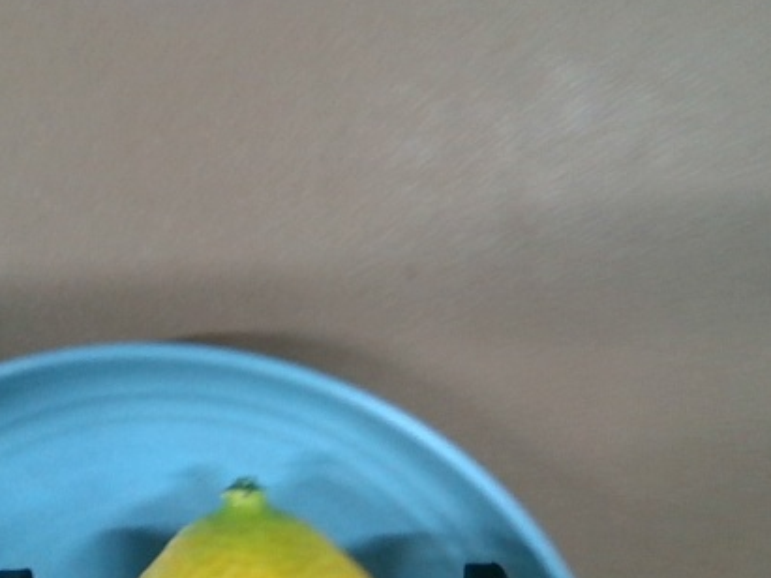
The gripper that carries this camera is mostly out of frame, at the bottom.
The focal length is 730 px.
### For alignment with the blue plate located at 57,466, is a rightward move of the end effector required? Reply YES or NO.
NO

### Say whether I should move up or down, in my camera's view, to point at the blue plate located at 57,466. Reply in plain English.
It has to go up to point at the blue plate located at 57,466.

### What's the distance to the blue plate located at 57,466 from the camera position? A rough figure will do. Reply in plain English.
I'd say 0.16 m.

